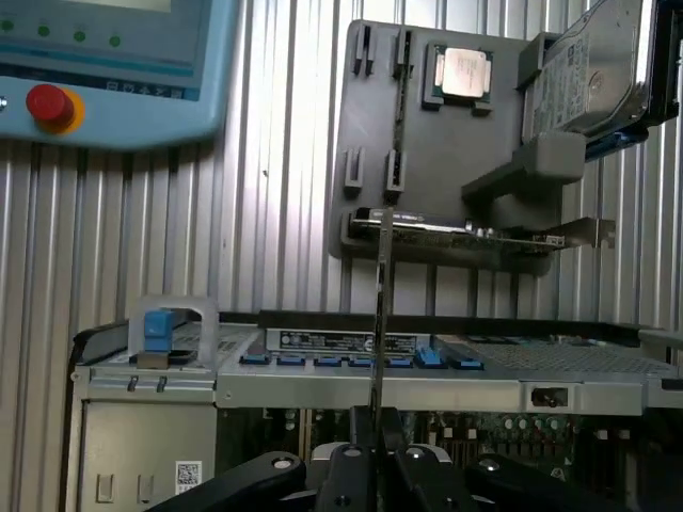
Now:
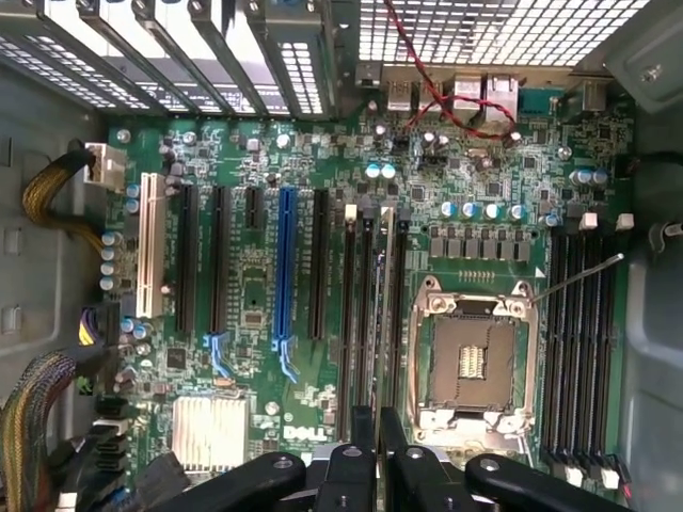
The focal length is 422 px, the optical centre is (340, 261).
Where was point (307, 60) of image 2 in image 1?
hidden
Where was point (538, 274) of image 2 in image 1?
[567, 462]
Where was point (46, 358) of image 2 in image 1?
out of view
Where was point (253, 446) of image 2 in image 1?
out of view
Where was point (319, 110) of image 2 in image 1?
hidden
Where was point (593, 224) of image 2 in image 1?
[605, 438]
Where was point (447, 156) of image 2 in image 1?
hidden
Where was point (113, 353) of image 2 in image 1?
out of view
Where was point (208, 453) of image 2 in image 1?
out of view
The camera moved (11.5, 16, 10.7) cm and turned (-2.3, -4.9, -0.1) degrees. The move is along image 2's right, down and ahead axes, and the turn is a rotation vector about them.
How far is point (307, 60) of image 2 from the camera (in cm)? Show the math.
In image 1: hidden, so can't triangulate
Estimated depth ≈ 17.6 cm
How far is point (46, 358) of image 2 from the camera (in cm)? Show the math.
In image 1: out of view, so can't triangulate
Estimated depth ≈ 18.8 cm
